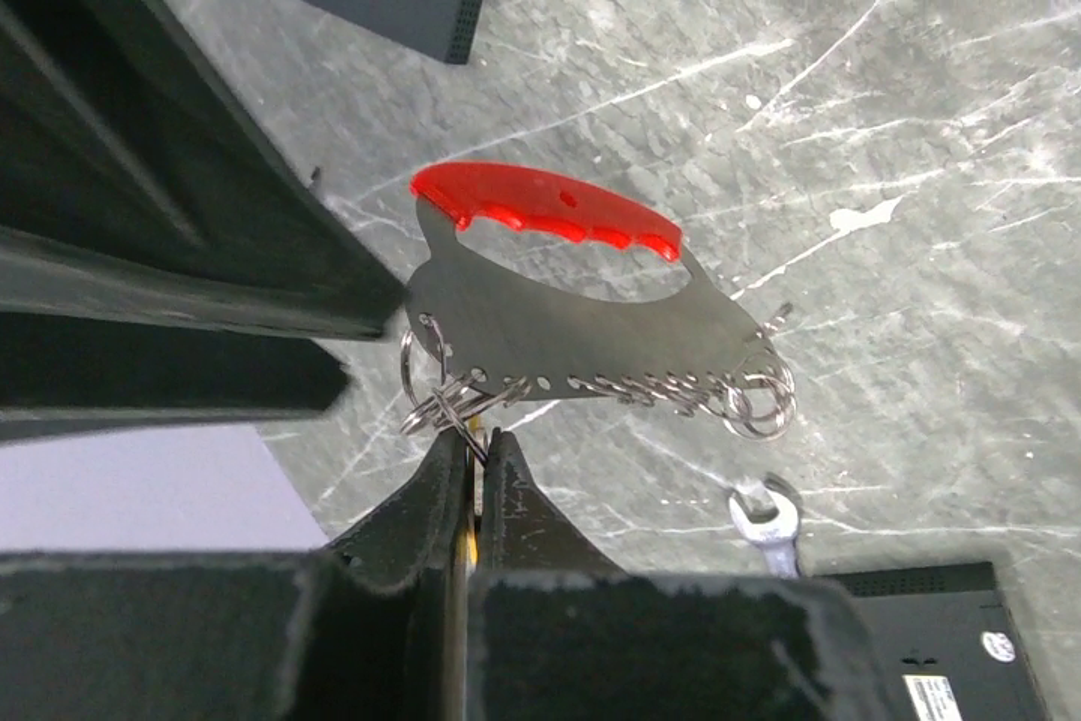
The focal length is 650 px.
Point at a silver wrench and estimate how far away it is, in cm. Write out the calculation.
Location: (772, 536)
Opposite edges: (741, 533), (798, 532)
Size in pixels = √((798 - 741)² + (533 - 532)²) = 57 px
True size ≈ 3.5 cm
Depth = focal length · true size / size in pixels = 650 · 3.5 / 57 = 39.9 cm
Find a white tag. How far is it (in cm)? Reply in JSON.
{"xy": [931, 691], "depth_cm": 37.8}
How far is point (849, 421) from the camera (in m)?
0.38
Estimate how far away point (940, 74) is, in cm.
30.1
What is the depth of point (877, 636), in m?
0.38
